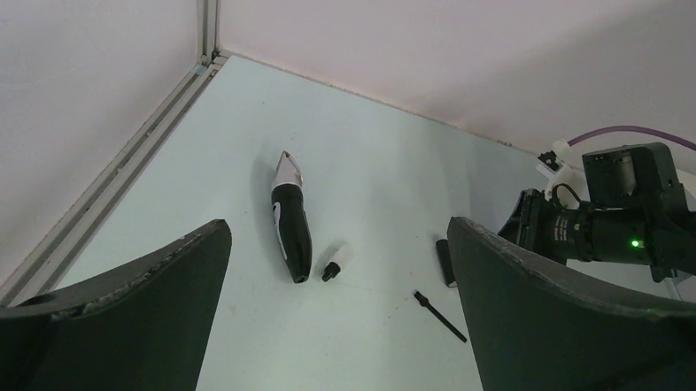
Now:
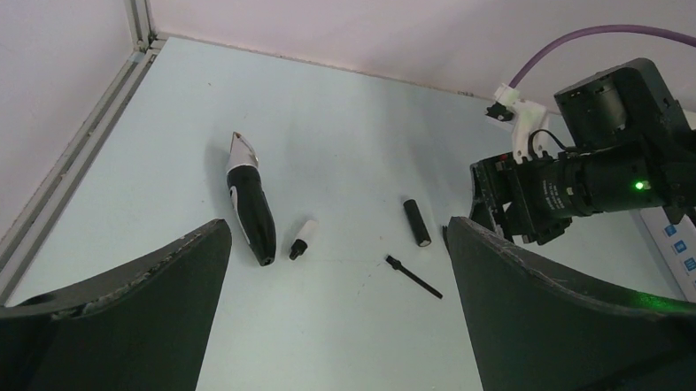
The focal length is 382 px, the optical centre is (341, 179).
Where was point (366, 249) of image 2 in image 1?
[395, 281]
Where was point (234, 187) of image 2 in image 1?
[278, 204]
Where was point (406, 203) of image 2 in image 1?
[439, 242]
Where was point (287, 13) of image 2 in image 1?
[344, 46]
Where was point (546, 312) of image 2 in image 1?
on the gripper
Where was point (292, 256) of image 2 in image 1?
[325, 277]
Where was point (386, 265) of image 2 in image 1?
[414, 301]
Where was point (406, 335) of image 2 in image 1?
[427, 375]
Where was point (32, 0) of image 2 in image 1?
[126, 10]
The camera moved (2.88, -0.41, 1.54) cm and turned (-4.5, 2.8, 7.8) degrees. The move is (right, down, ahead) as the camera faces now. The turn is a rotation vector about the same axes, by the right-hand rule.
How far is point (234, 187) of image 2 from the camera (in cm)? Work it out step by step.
In image 1: (278, 204)
Lens distortion: small
With the camera's turn undone = (278, 204) rotated by (4.5, -2.8, -7.8) degrees = (261, 184)
Shift in x = 261 - 234 = 27 px
Pixels from centre = 261 - 341 = -80 px
Depth = (focal length · move right - pixels from centre · move ahead) / shift = (382 · 2.88 - (-80) · 1.54) / 27 = (1100.16 - (-123.2)) / 27 = 1223.36 / 27 = 45.3 cm
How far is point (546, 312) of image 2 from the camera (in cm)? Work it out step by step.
In image 1: it moves with the camera, so can't triangulate
Estimated depth ≈ 7.8 cm
